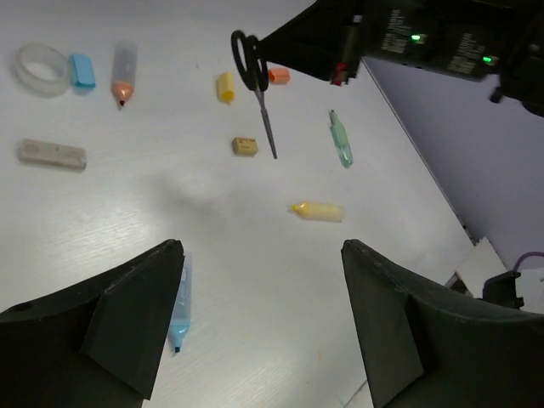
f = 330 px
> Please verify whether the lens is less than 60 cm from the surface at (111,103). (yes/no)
Yes.
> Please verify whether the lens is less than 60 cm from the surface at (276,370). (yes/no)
Yes.
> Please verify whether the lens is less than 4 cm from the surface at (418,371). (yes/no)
No.
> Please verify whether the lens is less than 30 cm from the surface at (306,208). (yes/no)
No.
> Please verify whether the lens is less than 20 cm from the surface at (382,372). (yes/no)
Yes.
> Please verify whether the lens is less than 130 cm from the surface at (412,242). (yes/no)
Yes.
